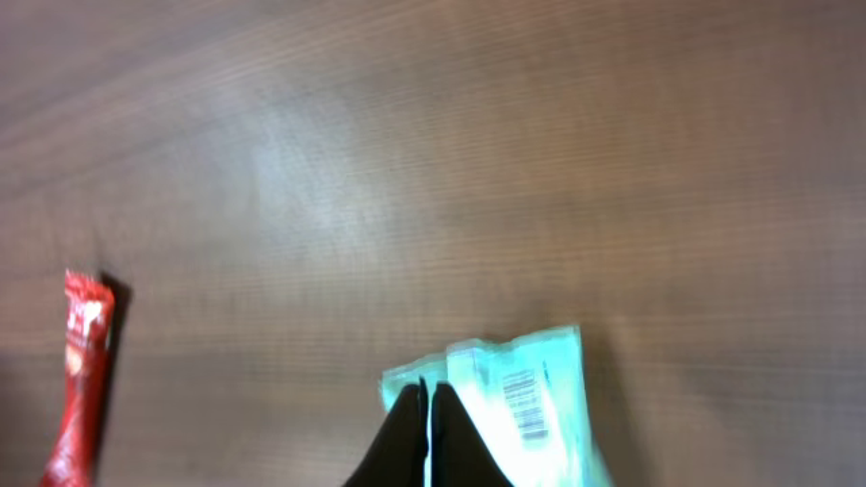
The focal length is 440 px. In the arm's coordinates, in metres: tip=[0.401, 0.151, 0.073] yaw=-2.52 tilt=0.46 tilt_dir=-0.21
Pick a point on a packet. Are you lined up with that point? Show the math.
Packet: pixel (516, 379)
Spot straight below the gripper: (498, 311)
Offset right in the image ≈ 0.010 m
Offset up in the image ≈ -0.020 m
Image right, in the arm's axes = (cos(yaw), sin(yaw)) = (cos(-2.52), sin(-2.52)) = (-0.813, -0.582)
Image up, in the arm's axes = (-sin(yaw), cos(yaw)) = (0.582, -0.813)
Move = offset right · image right + offset up · image up = 0.010 · (-0.813, -0.582) + (-0.020) · (0.582, -0.813) = (-0.020, 0.010) m
Goal = tip + move = (0.401, 0.151) + (-0.020, 0.010) = (0.381, 0.161) m
Distance to move = √((-0.020)² + 0.010²) = 0.022 m
Lined up (within 0.02 m)? 0.022 ≥ 0.02, so no
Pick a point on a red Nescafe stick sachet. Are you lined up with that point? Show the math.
Red Nescafe stick sachet: pixel (91, 299)
Spot straight below the gripper: (498, 311)
Offset right in the image ≈ -0.228 m
Offset up in the image ≈ -0.013 m (measured parallel to the ground, though from here the point appears above the landing spot)
Image right, in the arm's axes = (cos(yaw), sin(yaw)) = (cos(-2.52), sin(-2.52)) = (-0.813, -0.582)
Image up, in the arm's axes = (-sin(yaw), cos(yaw)) = (0.582, -0.813)
Move = offset right · image right + offset up · image up = -0.228 · (-0.813, -0.582) + (-0.013) · (0.582, -0.813) = (0.178, 0.143) m
Goal = tip + move = (0.401, 0.151) + (0.178, 0.143) = (0.579, 0.294) m
Distance to move = √(0.178² + 0.143²) = 0.228 m
Lined up (within 0.02 m)? 0.228 ≥ 0.02, so no
